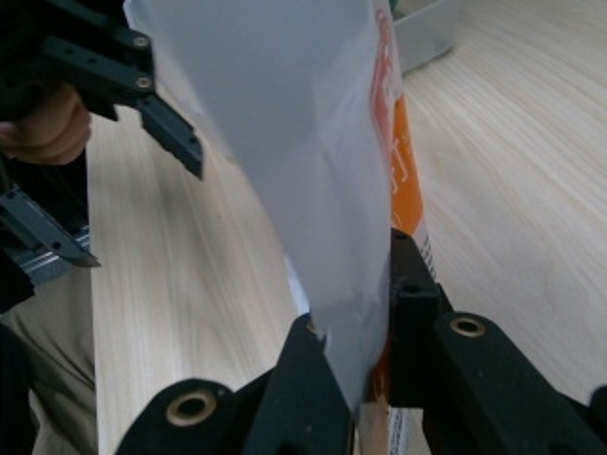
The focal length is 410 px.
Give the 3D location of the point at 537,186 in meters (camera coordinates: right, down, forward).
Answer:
(0.138, -0.024, 0.233)

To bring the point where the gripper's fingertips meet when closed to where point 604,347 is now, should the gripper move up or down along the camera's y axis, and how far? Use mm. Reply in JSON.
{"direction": "down", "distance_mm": 45}

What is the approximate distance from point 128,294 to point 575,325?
25.7cm

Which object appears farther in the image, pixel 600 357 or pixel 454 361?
pixel 600 357

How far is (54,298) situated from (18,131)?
9.66 inches

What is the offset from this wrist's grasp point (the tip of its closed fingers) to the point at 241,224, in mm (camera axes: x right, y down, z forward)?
(-57, -11, 170)

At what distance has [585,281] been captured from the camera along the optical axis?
194 mm

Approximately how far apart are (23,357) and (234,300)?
250 mm

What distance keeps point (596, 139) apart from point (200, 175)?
235 millimetres

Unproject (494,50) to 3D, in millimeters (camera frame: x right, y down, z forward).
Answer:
(152, -141, 318)

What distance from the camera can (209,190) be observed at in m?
0.31

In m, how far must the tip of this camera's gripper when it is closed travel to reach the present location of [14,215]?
0.14

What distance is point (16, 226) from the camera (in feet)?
0.56

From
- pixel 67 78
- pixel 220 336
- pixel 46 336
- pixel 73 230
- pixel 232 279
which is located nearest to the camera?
pixel 67 78

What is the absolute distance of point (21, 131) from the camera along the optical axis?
0.22 meters

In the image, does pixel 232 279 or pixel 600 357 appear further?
pixel 232 279

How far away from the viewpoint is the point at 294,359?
2.55 inches

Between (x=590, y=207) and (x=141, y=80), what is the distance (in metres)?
0.24

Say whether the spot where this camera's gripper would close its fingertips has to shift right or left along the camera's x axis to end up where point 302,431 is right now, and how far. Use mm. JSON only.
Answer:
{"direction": "left", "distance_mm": 16}

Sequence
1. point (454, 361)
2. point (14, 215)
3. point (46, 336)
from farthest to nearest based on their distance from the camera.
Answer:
point (46, 336) > point (14, 215) > point (454, 361)

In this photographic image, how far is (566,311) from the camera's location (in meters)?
0.19

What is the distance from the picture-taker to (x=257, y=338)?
22.9cm

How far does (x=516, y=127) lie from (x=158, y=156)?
279 millimetres

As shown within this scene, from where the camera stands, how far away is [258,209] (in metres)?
0.29

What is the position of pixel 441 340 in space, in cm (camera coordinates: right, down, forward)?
(2.3, 1.9, 6.6)

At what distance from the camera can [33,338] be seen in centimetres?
39.4

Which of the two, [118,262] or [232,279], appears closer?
[232,279]
